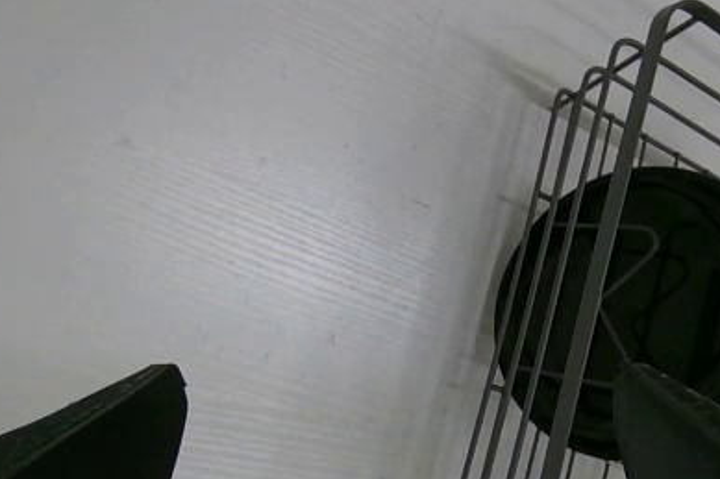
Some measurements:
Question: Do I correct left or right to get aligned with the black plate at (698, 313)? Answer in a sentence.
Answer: To grasp the black plate at (698, 313), the jaws have to slide right.

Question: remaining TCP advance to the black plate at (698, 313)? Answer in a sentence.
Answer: For the fingertips to be even with the black plate at (698, 313), the arm must advance 13.0 cm.

